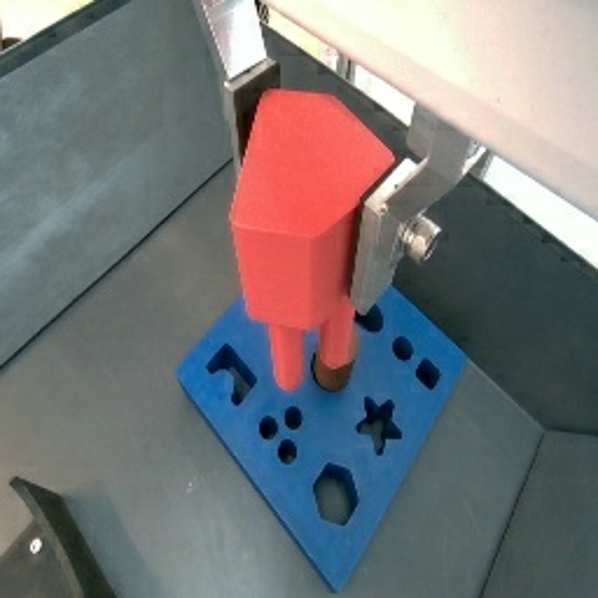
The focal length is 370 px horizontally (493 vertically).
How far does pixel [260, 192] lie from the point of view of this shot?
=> ~115 mm
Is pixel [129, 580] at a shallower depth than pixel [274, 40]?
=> yep
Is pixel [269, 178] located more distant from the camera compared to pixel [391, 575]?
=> nope
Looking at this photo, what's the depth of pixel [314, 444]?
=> ~364 mm
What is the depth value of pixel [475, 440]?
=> ~416 mm
